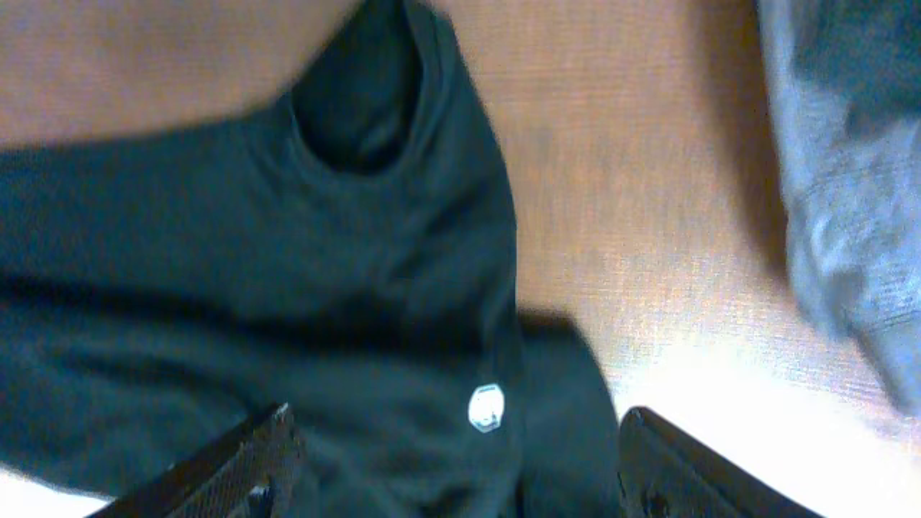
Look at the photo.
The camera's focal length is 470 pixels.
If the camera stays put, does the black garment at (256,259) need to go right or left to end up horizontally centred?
right
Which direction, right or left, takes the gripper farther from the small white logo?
left
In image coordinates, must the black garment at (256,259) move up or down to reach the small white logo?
down
